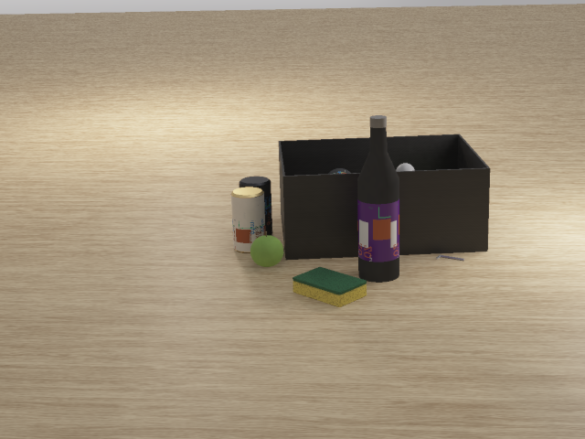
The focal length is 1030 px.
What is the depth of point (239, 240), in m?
2.062
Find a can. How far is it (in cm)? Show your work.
Position in the image: (247, 217)
Endpoints: (247, 187), (249, 252)
Size in pixels = sqrt((249 - 247)^2 + (252 - 187)^2) = 65 px
True size: about 13.0 cm
Distance from the camera = focal length * true size / size in pixels = 1030 * 13.0 / 65 = 206.0 cm
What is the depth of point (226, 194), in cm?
248.5
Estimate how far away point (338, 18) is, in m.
5.874
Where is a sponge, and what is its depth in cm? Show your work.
Position in the image: (329, 286)
Endpoints: (295, 276), (363, 297)
Size in pixels = sqrt((363 - 295)^2 + (297 - 276)^2) = 71 px
True size: about 12.9 cm
Distance from the camera = focal length * true size / size in pixels = 1030 * 12.9 / 71 = 187.1 cm
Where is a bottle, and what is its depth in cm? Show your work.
Position in the image: (378, 210)
Endpoints: (378, 115), (378, 282)
Size in pixels = 282 - 115 = 167 px
True size: about 30.6 cm
Distance from the camera = focal length * true size / size in pixels = 1030 * 30.6 / 167 = 188.7 cm
